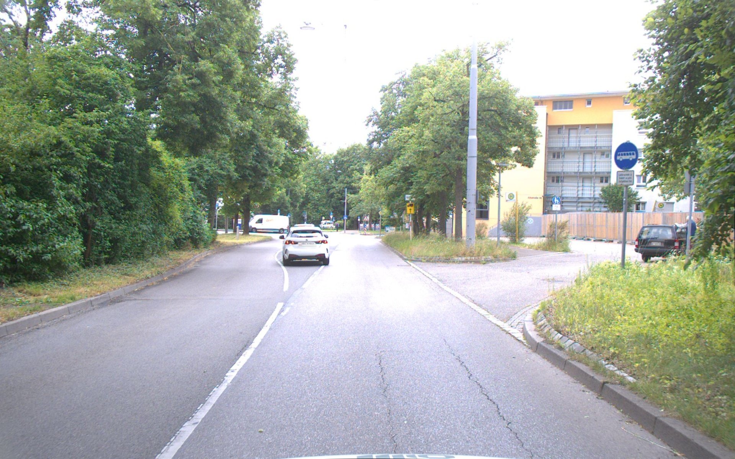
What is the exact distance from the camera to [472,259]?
2562 cm

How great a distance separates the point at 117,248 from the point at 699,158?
1539cm

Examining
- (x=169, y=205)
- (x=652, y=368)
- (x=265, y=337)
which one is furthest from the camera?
(x=169, y=205)

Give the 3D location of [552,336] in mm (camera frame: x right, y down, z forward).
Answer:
(2243, 1328, 7765)

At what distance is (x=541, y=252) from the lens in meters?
30.6

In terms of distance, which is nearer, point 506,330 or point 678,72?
point 678,72

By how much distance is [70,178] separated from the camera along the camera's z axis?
48.2ft

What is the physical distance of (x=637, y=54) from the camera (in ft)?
24.7

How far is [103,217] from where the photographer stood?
16.0 meters

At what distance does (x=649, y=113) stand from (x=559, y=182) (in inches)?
2682

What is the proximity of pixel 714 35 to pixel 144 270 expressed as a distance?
14.6m

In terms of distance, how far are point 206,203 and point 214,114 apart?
55.0ft

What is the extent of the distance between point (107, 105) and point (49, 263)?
4540mm

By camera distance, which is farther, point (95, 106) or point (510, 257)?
point (510, 257)

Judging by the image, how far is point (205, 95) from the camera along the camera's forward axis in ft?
60.6

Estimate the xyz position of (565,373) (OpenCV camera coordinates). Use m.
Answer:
(2.05, 1.50, 6.58)

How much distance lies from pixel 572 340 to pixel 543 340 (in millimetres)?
510

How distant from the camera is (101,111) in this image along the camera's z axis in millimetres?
14943

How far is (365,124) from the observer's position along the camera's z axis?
4155 centimetres

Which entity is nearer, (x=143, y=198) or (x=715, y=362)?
(x=715, y=362)

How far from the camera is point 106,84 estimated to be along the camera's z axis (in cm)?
1495

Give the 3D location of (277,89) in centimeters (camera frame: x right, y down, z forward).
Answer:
(-367, -496, 2354)

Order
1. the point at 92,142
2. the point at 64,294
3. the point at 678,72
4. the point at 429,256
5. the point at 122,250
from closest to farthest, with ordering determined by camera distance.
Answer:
the point at 678,72
the point at 64,294
the point at 92,142
the point at 122,250
the point at 429,256
